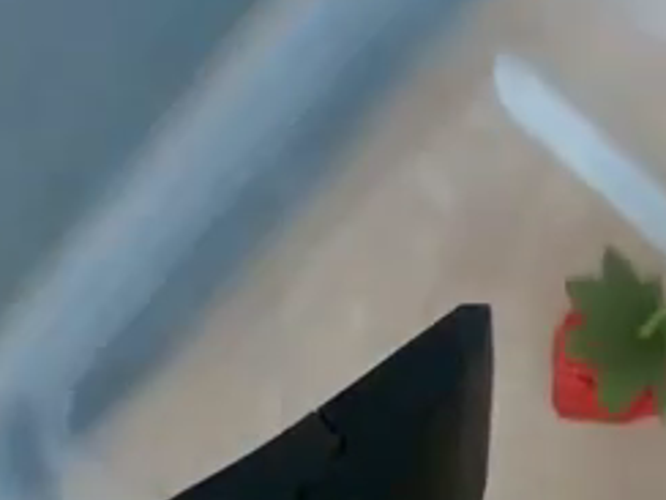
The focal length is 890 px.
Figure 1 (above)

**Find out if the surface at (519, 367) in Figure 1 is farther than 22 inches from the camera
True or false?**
false

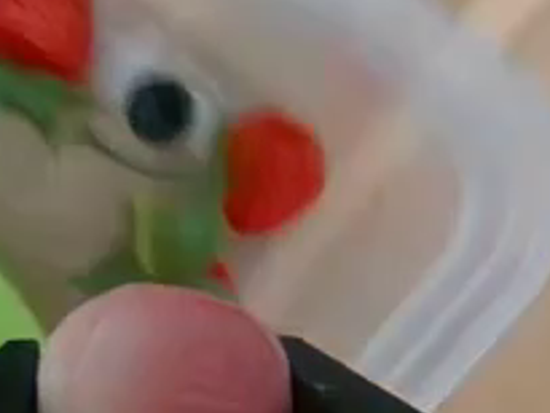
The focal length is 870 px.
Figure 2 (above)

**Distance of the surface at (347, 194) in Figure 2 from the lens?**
8.3 inches

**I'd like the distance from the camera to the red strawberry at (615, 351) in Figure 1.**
8.8 inches

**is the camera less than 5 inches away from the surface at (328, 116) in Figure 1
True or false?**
false

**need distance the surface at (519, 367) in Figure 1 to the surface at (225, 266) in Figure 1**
3.4 inches

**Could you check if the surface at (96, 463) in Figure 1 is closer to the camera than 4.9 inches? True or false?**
false

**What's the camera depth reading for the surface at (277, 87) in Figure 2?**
8.2 inches

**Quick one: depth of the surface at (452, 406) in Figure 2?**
8.4 inches

